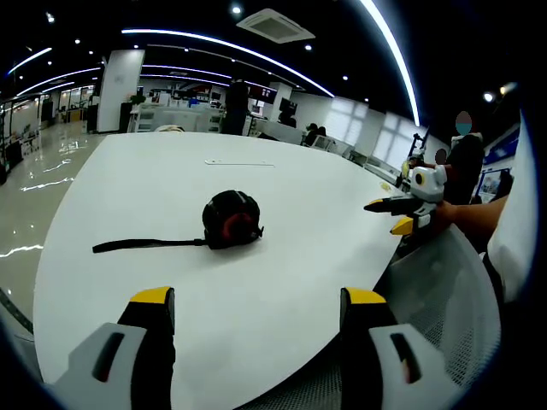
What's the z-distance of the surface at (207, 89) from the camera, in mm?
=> 5583 mm
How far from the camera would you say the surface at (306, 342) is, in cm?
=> 16.8 cm
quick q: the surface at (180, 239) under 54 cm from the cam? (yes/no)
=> yes
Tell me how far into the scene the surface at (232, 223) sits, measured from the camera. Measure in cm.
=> 25.1 cm
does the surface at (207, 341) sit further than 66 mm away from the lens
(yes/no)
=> yes
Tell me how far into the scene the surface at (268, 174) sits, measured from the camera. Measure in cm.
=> 63.5 cm
